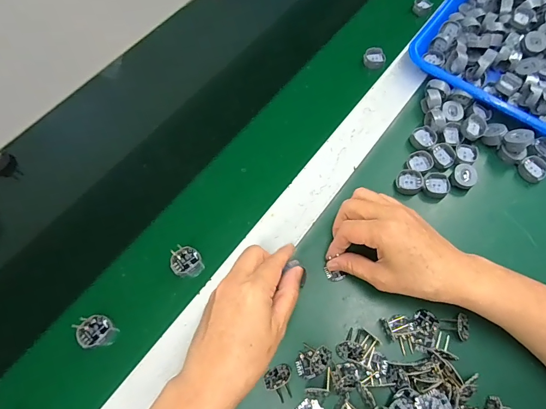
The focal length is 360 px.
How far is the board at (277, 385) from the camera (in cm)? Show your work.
Endpoints: (281, 363), (281, 402)
Real size ≈ 3.5 cm
Apparent size = 402 - 363 = 39 px
Depth = focal length · real size / apparent size = 360 · 3.5 / 39 = 32.3 cm
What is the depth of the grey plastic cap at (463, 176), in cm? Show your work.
Endpoints: (464, 163), (464, 190)
Real size ≈ 3.0 cm
Apparent size = 190 - 163 = 27 px
Depth = focal length · real size / apparent size = 360 · 3.0 / 27 = 40.0 cm
